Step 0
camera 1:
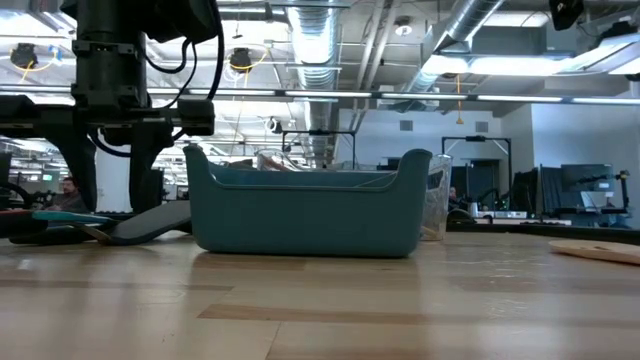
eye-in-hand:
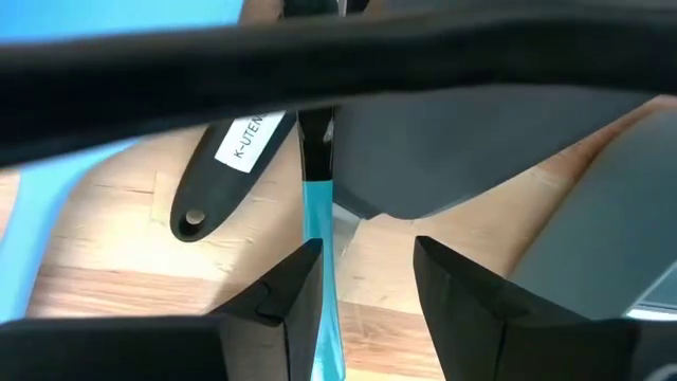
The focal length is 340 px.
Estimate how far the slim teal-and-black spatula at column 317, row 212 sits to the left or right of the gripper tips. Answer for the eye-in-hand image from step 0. Just about 18 millimeters to the left.
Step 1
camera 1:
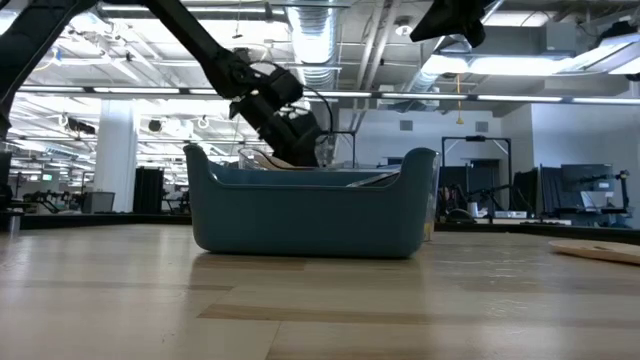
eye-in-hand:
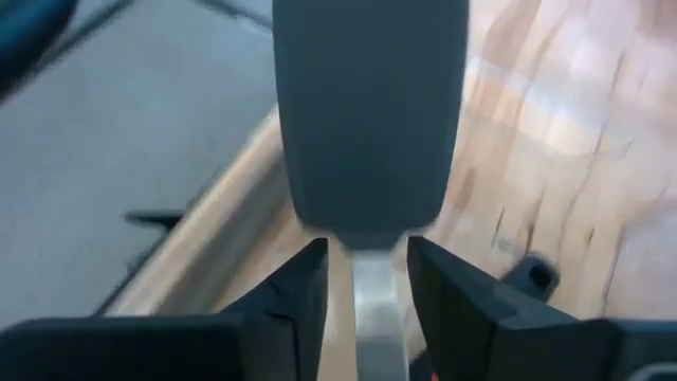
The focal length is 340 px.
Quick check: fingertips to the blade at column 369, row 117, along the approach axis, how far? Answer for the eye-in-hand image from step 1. Approximately 25 millimeters.
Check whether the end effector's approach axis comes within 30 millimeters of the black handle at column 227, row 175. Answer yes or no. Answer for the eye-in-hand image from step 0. No
